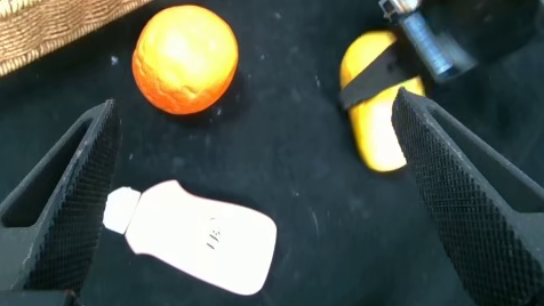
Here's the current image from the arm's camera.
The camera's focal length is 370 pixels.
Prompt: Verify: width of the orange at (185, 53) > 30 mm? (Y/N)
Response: Y

